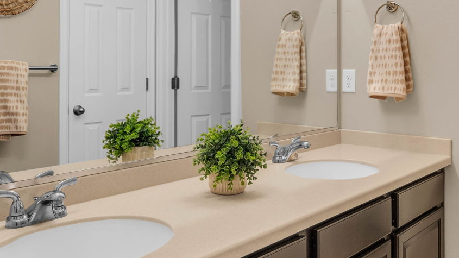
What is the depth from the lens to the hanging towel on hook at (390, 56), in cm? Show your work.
Edge pixels: (395, 23), (395, 101)
Actual size across the view ≈ 35.2 cm
Size in pixels = 101 - 23 = 78 px
Focal length ≈ 500 px
Distance from the camera = focal length · actual size / size in pixels = 500 · 35.2 / 78 = 225.6 cm
